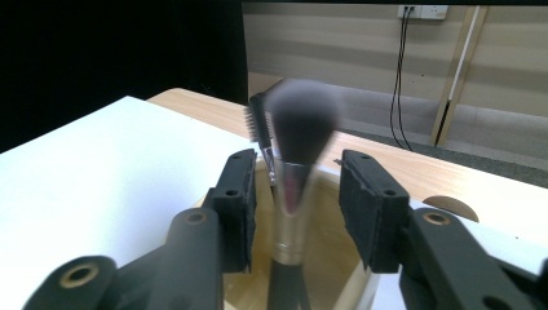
| proximity winner pixel 141,63 vs pixel 31,257 | pixel 31,257 |
| depth at pixel 517,136 (cm) | 116.3 |
| closer: pixel 330,160 or pixel 352,171 | pixel 352,171 |
